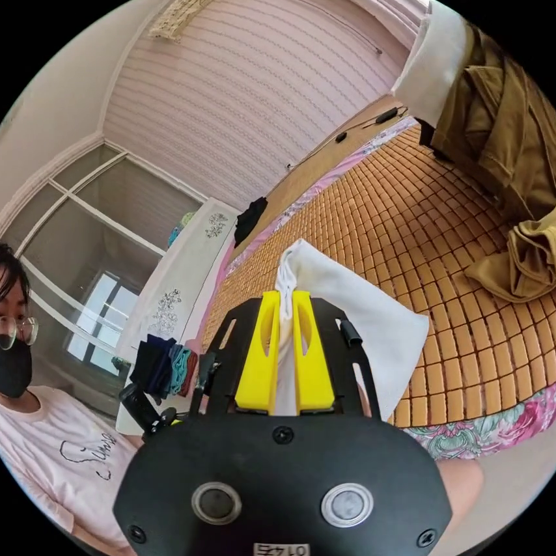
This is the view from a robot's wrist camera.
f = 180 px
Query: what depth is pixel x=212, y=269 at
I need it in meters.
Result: I'd estimate 1.75 meters.
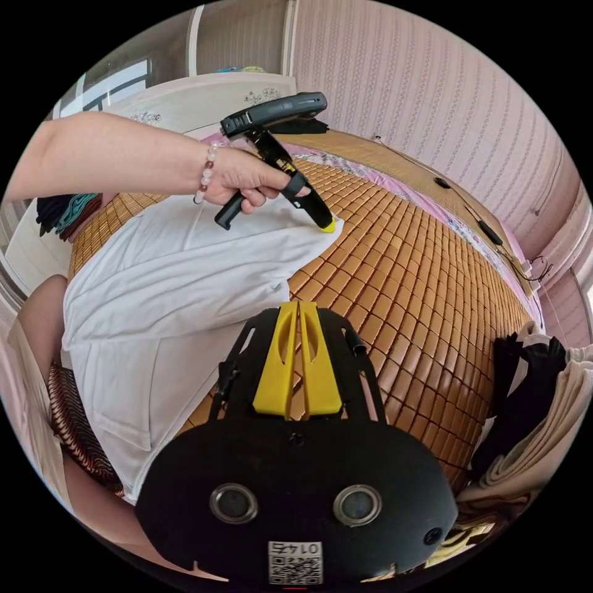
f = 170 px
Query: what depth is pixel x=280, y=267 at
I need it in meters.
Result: I'd estimate 0.27 meters.
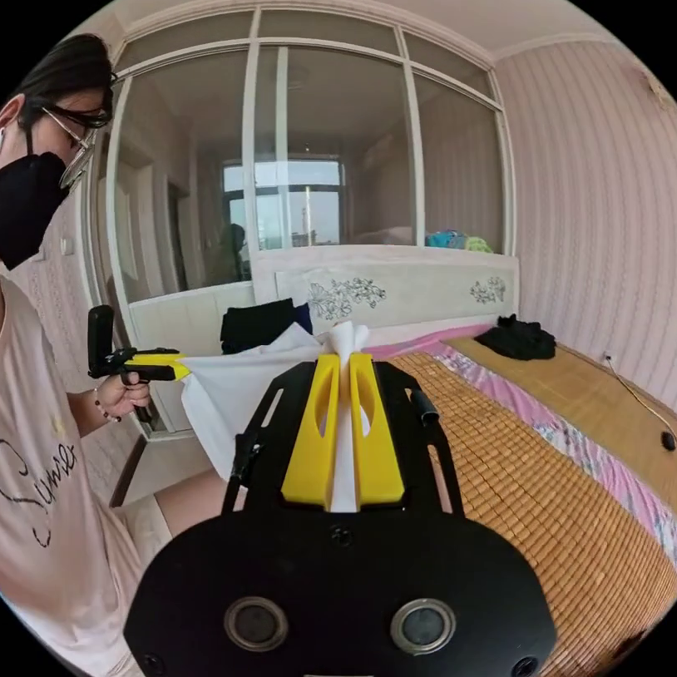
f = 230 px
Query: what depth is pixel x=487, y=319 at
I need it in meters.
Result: I'd estimate 1.60 meters.
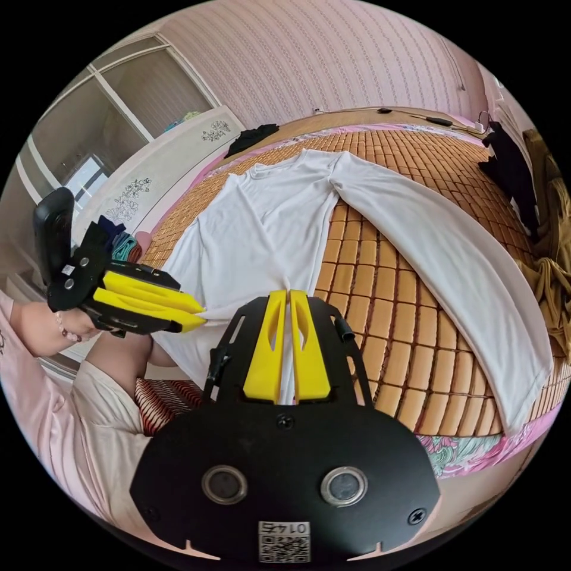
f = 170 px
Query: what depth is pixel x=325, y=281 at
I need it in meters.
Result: I'd estimate 0.21 meters.
